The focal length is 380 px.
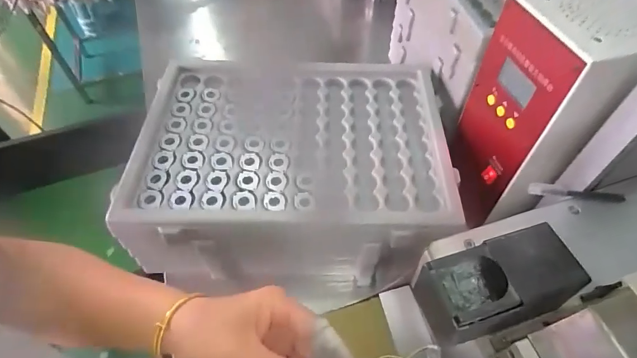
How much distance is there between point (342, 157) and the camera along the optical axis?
48.6cm

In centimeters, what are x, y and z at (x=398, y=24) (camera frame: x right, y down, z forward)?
(15.1, -29.0, 71.1)

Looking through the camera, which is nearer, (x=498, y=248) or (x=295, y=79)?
(x=498, y=248)

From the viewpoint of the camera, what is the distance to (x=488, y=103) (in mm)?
435

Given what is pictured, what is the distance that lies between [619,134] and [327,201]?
0.293 m

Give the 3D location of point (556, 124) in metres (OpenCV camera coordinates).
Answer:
(0.230, -0.052, 0.360)

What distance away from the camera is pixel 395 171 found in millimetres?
473

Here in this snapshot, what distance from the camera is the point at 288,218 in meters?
0.425

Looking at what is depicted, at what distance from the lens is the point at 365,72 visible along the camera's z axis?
0.579 meters

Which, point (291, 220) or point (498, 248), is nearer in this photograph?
point (498, 248)

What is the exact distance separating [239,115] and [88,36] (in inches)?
90.14

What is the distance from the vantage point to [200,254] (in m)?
0.455

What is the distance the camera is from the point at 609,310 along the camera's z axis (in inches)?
9.41

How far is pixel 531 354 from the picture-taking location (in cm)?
25.1

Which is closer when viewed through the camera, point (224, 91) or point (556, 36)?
point (556, 36)

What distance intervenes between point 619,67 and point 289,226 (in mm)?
343

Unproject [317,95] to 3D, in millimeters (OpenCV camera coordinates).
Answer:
(-2, -123, 558)

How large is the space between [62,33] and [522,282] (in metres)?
2.566

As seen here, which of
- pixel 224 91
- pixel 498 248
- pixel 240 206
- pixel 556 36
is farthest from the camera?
pixel 224 91

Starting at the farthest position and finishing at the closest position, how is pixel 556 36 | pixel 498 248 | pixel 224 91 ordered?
pixel 224 91, pixel 556 36, pixel 498 248

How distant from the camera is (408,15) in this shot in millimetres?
668

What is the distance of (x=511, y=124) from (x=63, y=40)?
2.480 m

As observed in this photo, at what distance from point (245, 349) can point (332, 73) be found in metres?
0.438
